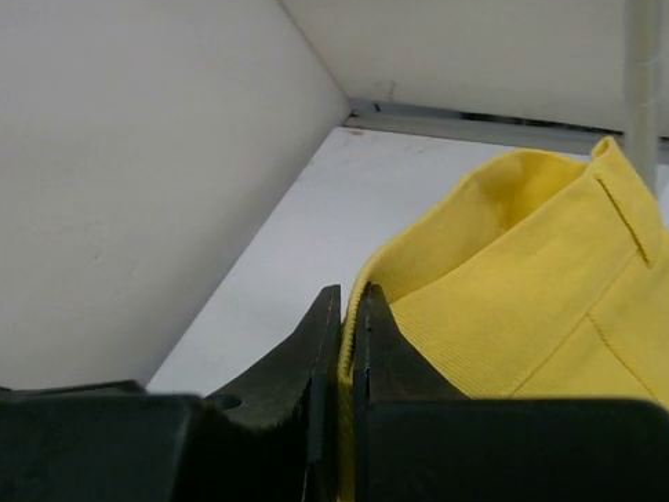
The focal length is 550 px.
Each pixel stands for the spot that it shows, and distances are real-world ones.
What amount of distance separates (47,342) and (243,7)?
53.1 centimetres

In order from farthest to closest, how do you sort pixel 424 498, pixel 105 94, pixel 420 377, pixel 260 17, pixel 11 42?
pixel 260 17 → pixel 105 94 → pixel 11 42 → pixel 420 377 → pixel 424 498

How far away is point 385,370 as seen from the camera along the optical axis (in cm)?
8.8

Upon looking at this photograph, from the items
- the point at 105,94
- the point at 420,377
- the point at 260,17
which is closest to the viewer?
the point at 420,377

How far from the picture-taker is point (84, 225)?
0.728 m

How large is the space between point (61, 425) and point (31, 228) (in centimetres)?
74.2

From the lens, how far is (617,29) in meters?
0.557

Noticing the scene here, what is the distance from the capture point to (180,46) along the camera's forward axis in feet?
2.409

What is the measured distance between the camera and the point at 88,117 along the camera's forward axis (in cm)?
68.7

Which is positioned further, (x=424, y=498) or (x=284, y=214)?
(x=284, y=214)

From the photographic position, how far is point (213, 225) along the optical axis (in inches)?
33.97

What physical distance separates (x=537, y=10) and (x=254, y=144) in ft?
1.510

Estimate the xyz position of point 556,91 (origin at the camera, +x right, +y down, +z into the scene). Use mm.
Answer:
(290, -208, 684)

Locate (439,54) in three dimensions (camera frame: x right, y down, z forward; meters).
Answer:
(0.149, -0.279, 0.753)

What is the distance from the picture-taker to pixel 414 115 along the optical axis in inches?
35.03

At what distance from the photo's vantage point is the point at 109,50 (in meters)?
0.677

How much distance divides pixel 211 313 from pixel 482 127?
0.488 m

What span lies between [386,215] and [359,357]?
27.12 inches

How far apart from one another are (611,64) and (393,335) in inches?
24.66

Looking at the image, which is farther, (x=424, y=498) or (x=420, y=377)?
(x=420, y=377)

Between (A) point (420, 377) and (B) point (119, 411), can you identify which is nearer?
(B) point (119, 411)

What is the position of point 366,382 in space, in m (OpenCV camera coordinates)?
(0.005, 0.020, 0.083)

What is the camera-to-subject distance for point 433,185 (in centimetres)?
77.0
